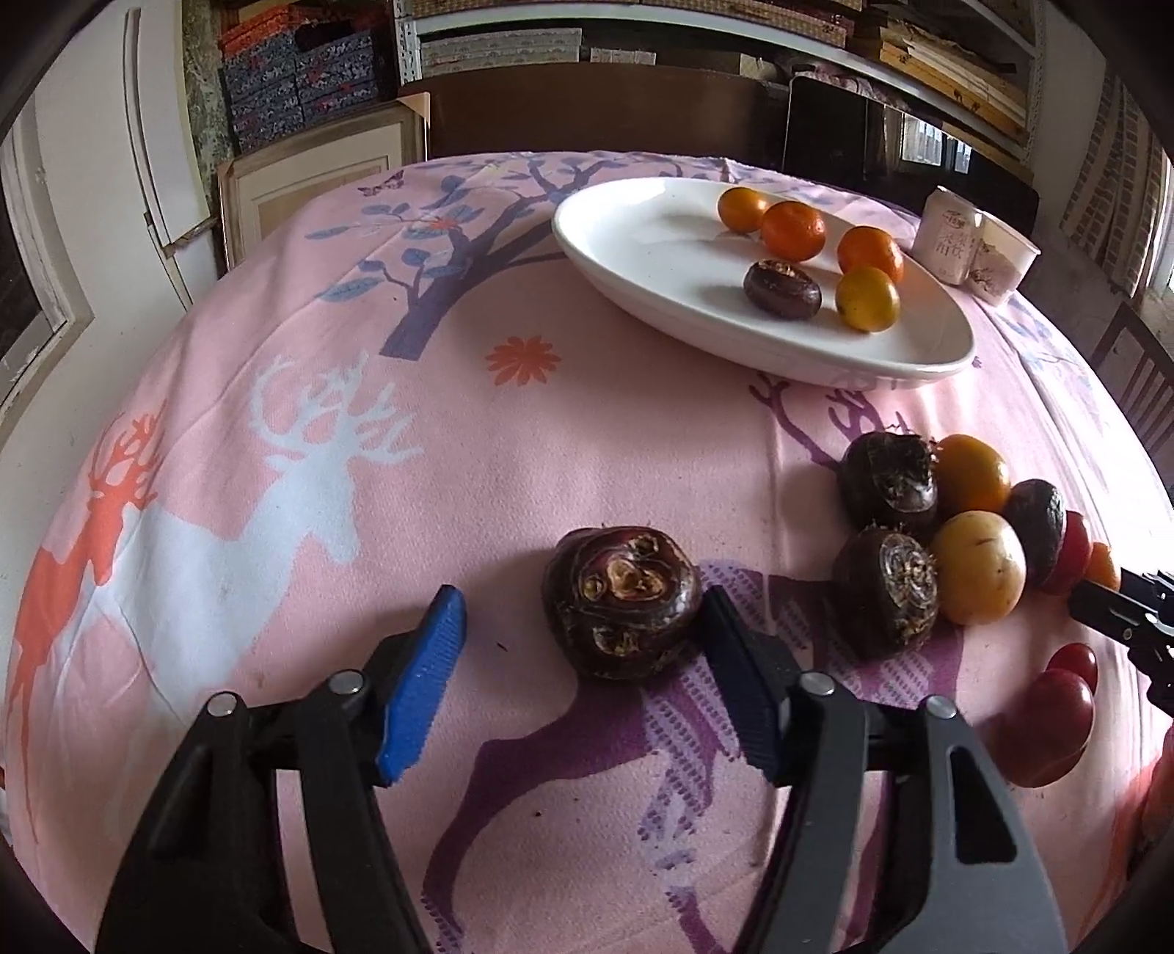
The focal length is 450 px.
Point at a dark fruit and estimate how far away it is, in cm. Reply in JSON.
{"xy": [621, 591], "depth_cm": 10.6}
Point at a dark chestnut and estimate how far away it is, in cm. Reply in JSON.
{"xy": [776, 286], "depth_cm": 19.2}
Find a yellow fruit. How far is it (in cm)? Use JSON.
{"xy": [866, 293], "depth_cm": 18.5}
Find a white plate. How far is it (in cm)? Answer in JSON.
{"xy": [650, 243], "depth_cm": 25.7}
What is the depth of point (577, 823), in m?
0.088
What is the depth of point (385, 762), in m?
0.061
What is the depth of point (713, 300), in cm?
21.6
